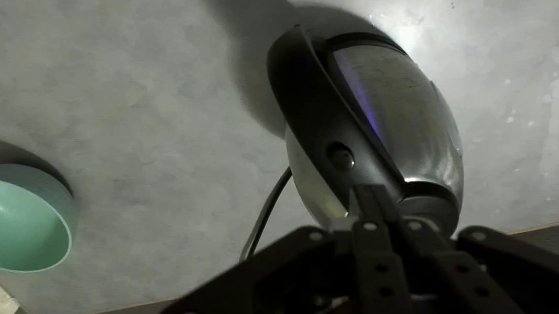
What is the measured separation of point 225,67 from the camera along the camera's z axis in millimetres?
430

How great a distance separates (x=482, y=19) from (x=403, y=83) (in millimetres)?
169

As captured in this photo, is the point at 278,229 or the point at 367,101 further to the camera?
the point at 278,229

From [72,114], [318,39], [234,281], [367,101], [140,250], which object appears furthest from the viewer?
[140,250]

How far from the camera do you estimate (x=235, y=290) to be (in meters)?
0.095

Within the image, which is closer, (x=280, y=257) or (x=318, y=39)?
(x=280, y=257)

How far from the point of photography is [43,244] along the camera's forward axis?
524 mm

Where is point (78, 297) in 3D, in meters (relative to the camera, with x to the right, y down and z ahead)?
(-0.329, 0.232, 0.651)

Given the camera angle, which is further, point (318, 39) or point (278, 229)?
point (278, 229)

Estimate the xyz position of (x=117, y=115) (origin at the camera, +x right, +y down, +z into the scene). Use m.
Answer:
(-0.187, -0.049, 0.462)

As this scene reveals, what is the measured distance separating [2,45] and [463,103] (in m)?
0.511

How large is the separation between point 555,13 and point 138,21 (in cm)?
43.4

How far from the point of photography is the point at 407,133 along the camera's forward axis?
271 millimetres

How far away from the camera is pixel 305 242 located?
0.115 metres

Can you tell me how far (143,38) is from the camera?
414 millimetres

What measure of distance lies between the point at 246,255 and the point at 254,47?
0.319 m

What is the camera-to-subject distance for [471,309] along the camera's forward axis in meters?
0.079

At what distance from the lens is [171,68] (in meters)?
0.431

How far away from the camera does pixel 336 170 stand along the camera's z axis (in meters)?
0.234

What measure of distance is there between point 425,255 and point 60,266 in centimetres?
64.3

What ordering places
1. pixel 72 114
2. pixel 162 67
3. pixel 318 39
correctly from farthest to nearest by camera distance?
1. pixel 72 114
2. pixel 162 67
3. pixel 318 39

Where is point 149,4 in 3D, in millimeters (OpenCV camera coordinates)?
(-128, -151, 396)
